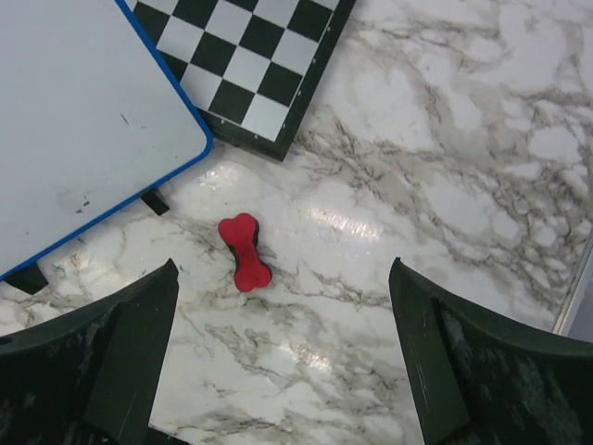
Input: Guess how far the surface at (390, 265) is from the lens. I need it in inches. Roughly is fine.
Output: The surface at (390, 265) sits 15 in from the camera.
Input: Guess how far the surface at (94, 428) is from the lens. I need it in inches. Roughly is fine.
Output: The surface at (94, 428) sits 3 in from the camera.
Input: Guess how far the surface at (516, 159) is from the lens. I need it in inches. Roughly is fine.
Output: The surface at (516, 159) sits 15 in from the camera.
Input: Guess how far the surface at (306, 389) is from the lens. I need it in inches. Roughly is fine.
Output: The surface at (306, 389) sits 14 in from the camera.
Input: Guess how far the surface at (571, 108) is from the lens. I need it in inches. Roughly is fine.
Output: The surface at (571, 108) sits 15 in from the camera.
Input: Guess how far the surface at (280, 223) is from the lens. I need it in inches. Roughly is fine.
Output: The surface at (280, 223) sits 15 in from the camera.
